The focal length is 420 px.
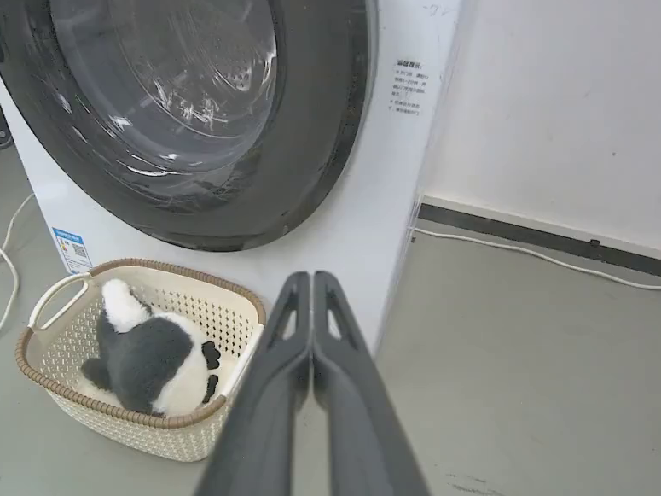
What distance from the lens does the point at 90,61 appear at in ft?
1.687

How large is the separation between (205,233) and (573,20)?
0.734 metres

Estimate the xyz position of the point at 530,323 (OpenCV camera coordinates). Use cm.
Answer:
(38.2, 14.5, 82.1)

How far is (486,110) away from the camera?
0.881 meters

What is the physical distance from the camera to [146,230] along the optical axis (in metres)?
0.552

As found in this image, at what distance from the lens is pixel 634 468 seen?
60.8 centimetres

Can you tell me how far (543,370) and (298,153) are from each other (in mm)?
595

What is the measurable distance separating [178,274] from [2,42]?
36.6 cm

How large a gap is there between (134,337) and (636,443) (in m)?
0.759

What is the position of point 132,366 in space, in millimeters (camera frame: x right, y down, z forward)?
(-264, 158, 538)

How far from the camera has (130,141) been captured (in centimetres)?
54.4

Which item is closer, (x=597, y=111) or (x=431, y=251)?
(x=597, y=111)

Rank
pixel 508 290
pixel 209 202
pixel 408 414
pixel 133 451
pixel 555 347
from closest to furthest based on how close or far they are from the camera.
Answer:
pixel 209 202 < pixel 133 451 < pixel 408 414 < pixel 555 347 < pixel 508 290

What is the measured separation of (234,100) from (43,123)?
0.261m

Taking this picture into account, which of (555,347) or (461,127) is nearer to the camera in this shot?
(555,347)

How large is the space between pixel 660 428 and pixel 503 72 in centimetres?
66.9

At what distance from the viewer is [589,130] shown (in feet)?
2.761

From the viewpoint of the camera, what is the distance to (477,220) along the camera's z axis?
3.337 feet

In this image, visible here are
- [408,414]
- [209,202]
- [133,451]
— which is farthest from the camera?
[408,414]

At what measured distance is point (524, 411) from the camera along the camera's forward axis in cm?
67.0

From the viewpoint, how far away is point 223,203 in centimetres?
48.5

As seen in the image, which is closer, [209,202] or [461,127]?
[209,202]

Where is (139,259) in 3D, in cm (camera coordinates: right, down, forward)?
(-29.9, 1.8, 63.6)
